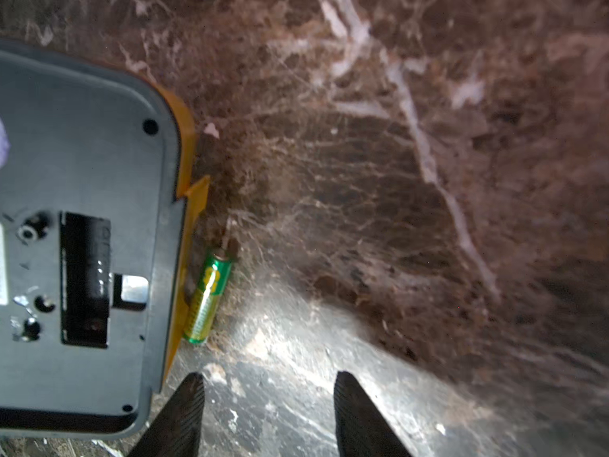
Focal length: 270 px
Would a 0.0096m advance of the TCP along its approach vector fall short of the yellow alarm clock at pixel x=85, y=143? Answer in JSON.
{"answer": true}

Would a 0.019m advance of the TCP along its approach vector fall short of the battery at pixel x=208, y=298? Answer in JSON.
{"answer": true}

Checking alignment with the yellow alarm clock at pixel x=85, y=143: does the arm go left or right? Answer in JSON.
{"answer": "left"}

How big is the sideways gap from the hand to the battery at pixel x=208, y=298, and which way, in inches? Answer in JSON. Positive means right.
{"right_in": -1.1}

